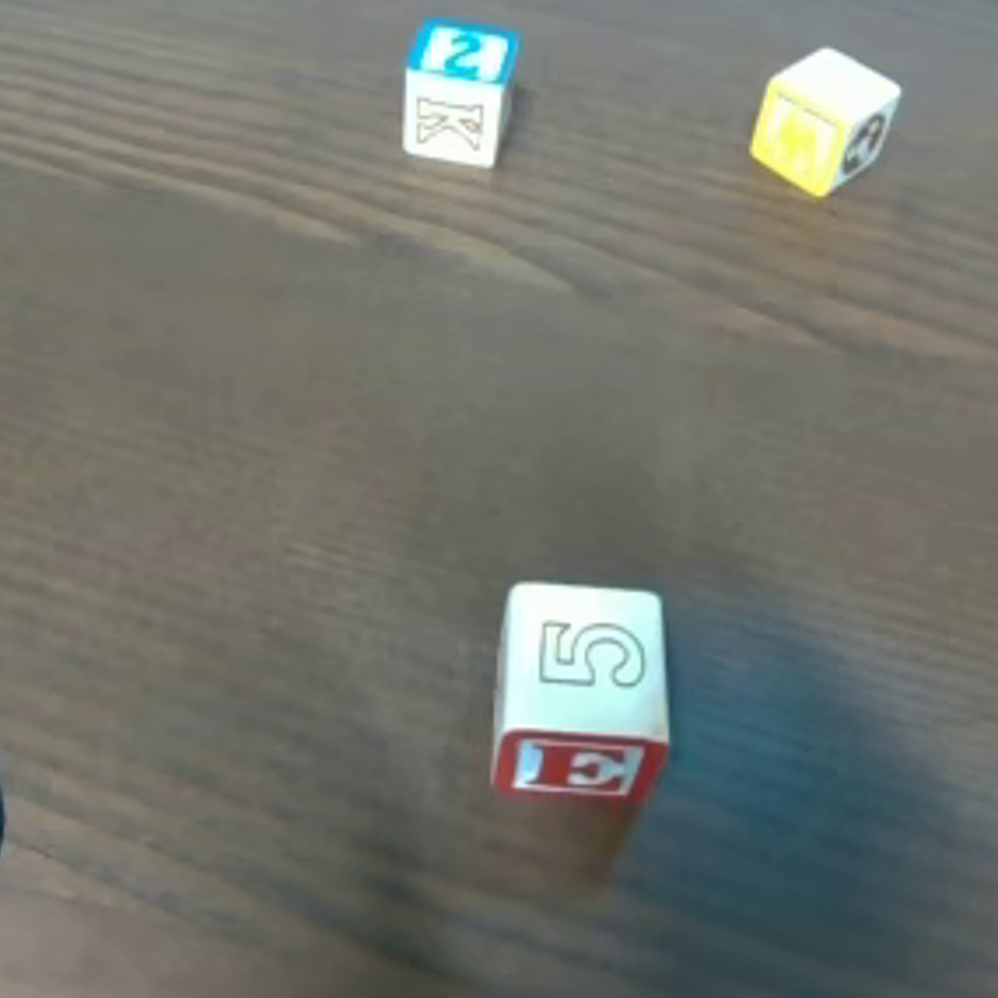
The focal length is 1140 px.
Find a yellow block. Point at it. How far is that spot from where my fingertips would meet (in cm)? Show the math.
Where the fingertips would meet: at (497, 771), depth ≈ 9.5 cm
Yellow block: at (800, 138), depth ≈ 35.0 cm
Forward = object depth − fingertip depth = 35.0 − 9.5 = 25.5 cm
Right of the fingertips ≈ 9.1 cm
Down from the fingertips ≈ -10.5 cm
Distance = √(forward² + right² + down²) = √(25.5² + 9.1² + (-10.5)²) = 29.0 cm
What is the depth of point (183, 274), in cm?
30.8
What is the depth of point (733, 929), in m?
0.208
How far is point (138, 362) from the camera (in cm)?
28.5
